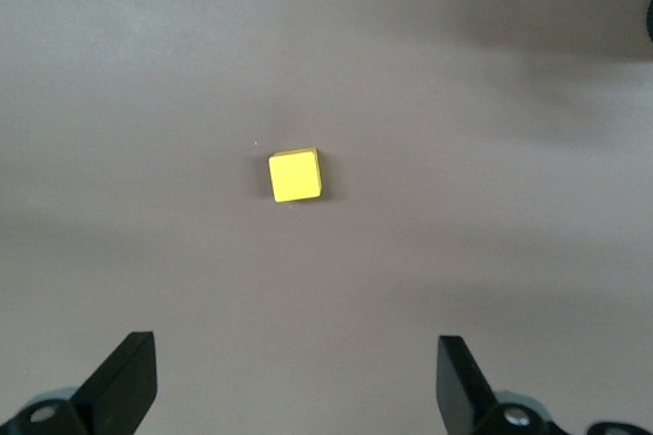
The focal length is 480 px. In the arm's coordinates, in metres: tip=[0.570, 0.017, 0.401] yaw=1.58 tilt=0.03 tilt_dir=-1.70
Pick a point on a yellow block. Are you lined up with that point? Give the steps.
Yellow block: pixel (294, 176)
Where the gripper would land: (329, 185)
Offset right in the picture ≈ -0.036 m
Offset up in the picture ≈ 0.016 m
Picture right, in the arm's axes = (cos(yaw), sin(yaw)) = (cos(1.58), sin(1.58)) = (-0.009, 1.000)
Picture up, in the arm's axes = (-sin(yaw), cos(yaw)) = (-1.000, -0.009)
Move = offset right * picture right + offset up * picture up = -0.036 * (-0.009, 1.000) + 0.016 * (-1.000, -0.009) = (-0.016, -0.036) m
Goal = tip + move = (0.570, 0.017) + (-0.016, -0.036) = (0.554, -0.019) m
Distance to move = sqrt((-0.016)^2 + (-0.036)^2) = 0.039 m
Lined up (within 0.02 m)? 0.039 >= 0.02, so no
